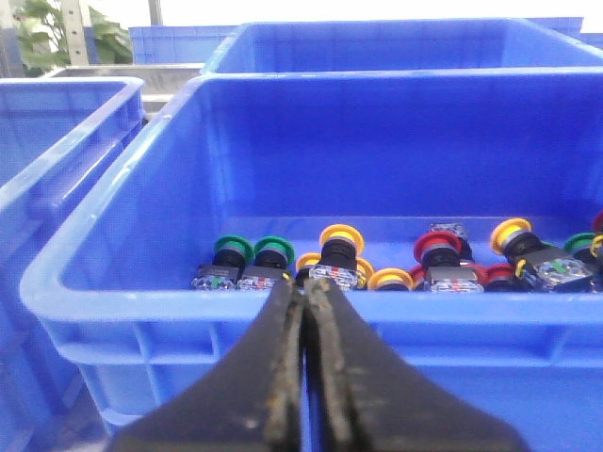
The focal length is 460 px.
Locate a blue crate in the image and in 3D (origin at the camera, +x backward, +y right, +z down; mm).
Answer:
[189, 305], at (-183, -44, 40)

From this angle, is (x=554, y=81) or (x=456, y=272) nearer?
(x=456, y=272)

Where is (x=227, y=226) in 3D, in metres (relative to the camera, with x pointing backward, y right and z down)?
(-0.498, -0.081, 0.023)

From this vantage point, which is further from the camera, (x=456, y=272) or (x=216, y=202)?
(x=216, y=202)

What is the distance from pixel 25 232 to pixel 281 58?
539mm

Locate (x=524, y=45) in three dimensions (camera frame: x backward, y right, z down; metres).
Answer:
(-0.636, 0.303, -0.218)

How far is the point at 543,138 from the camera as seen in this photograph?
46.4 centimetres

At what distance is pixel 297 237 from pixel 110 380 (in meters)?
0.28

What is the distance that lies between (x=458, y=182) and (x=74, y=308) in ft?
1.32

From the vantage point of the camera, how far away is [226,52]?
22.22 inches

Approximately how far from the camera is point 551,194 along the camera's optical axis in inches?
19.58

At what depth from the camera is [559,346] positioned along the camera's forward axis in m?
0.19

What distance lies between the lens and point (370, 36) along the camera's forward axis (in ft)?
2.36

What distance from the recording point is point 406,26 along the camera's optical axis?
0.71m

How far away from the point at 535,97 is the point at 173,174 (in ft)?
1.12

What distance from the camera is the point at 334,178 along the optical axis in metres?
0.49

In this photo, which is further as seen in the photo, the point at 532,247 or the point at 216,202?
the point at 216,202

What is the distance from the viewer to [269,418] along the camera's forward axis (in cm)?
6.6
